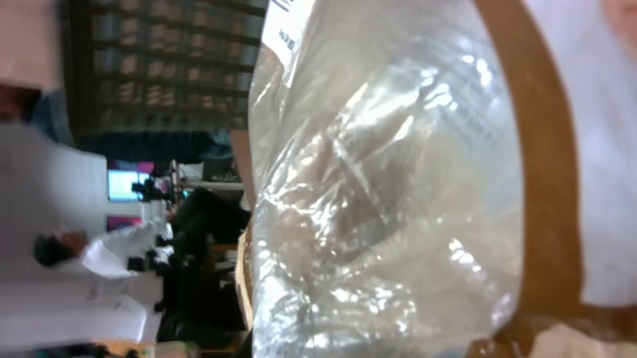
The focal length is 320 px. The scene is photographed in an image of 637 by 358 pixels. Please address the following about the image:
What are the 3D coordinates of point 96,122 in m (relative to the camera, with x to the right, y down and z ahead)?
(-0.268, -0.067, 0.391)

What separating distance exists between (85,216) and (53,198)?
1.146 feet

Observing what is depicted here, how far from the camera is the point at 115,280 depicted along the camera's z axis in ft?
1.214

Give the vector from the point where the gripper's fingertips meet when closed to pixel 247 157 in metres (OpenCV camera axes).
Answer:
(-0.149, -0.078, 0.612)

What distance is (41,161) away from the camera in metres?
3.041

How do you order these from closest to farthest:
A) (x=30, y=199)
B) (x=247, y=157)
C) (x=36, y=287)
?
(x=36, y=287)
(x=247, y=157)
(x=30, y=199)

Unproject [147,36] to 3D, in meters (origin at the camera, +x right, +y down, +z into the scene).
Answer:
(-0.193, -0.163, 0.369)

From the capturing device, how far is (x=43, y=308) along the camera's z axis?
0.337 meters

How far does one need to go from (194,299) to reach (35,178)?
3.625 m

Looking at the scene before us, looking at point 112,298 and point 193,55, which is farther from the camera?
point 193,55

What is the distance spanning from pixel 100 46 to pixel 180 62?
0.277 ft

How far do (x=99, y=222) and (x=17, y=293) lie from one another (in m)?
3.180

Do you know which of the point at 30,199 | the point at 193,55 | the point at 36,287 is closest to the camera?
the point at 36,287

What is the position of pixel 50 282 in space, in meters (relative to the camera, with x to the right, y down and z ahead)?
(-0.281, 0.112, 0.339)

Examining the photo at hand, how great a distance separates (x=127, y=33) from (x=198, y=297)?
319 millimetres

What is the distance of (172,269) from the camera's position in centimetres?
40.5

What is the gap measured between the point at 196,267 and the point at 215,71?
0.260 meters

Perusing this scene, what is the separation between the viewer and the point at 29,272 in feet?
1.128

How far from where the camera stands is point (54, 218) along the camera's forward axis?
296.6 centimetres

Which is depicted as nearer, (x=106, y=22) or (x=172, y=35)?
(x=106, y=22)

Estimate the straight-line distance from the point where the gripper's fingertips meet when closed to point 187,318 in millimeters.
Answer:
356

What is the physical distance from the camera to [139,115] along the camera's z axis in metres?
0.410

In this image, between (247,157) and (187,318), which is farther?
(247,157)

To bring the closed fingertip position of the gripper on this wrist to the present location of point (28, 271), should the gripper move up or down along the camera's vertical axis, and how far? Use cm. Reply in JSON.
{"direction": "down", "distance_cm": 6.7}

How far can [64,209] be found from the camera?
9.792ft

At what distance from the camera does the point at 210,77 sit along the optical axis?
0.426 metres
